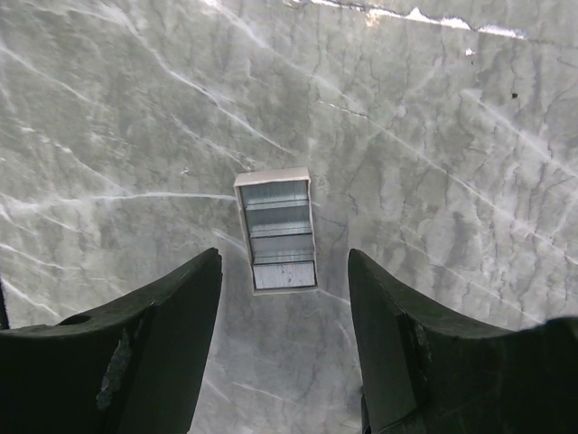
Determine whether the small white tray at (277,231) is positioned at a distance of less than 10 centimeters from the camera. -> Nope.
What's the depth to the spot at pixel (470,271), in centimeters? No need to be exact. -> Approx. 17 centimeters.
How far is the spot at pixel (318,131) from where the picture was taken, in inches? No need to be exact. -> Approx. 6 inches.
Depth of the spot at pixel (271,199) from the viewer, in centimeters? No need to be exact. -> Approx. 16 centimeters.
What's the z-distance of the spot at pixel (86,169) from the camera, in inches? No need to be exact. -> Approx. 6 inches.
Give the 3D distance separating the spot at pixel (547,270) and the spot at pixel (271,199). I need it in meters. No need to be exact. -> Approx. 0.14 meters.
